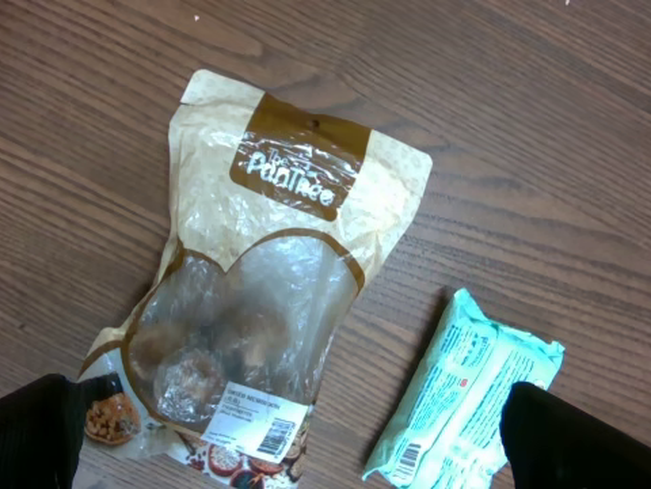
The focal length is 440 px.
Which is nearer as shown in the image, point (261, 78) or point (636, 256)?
point (261, 78)

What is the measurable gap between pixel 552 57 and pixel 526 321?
0.567 ft

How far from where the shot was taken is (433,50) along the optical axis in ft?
0.939

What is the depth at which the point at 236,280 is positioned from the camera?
23.8 cm

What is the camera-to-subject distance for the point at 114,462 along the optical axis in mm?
256

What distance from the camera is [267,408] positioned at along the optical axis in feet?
0.770

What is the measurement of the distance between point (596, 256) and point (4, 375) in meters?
0.381

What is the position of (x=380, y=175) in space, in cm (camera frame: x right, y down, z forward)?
(3.2, -4.1, 26.5)

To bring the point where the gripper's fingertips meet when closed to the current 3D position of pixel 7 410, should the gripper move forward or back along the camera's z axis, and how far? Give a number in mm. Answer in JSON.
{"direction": "back", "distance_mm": 24}

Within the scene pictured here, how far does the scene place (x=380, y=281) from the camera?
0.282m

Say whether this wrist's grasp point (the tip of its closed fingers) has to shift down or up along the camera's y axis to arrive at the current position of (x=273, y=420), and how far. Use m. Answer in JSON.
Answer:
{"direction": "down", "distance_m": 0.061}

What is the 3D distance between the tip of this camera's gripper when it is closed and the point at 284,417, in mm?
157

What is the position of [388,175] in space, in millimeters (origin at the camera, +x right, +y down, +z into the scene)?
(37, -41, 267)

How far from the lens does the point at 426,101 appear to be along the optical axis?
0.286m

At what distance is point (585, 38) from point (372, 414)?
0.282 meters

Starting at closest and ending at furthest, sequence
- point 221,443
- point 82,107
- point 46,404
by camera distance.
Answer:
point 46,404 < point 221,443 < point 82,107

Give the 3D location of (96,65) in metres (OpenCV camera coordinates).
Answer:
(-0.138, -0.108, 0.254)

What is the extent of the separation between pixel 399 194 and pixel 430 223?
0.105 feet

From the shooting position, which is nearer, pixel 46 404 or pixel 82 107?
pixel 46 404

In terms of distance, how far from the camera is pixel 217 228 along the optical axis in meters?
0.236

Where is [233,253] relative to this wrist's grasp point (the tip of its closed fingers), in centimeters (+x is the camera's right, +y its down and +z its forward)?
(-4.2, -2.9, 14.4)

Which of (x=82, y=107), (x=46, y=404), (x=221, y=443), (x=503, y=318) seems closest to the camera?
(x=46, y=404)

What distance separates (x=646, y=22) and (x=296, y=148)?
0.254 metres

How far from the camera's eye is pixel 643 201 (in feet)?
1.013

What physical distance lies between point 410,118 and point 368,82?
3.5 centimetres

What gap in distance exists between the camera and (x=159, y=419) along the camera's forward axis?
0.728ft

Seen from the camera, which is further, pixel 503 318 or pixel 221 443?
pixel 503 318
